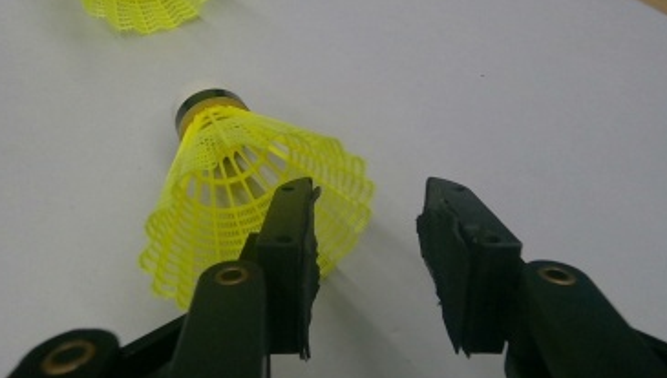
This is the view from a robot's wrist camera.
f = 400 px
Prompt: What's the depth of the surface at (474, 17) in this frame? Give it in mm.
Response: 233 mm

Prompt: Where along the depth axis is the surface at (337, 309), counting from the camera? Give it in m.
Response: 0.131 m

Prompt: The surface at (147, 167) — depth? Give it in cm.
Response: 14.9 cm

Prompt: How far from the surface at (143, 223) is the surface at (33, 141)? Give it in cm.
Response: 5.7 cm

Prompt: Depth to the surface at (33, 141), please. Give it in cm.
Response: 14.8 cm

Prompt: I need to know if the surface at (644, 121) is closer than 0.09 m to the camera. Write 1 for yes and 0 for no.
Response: 0

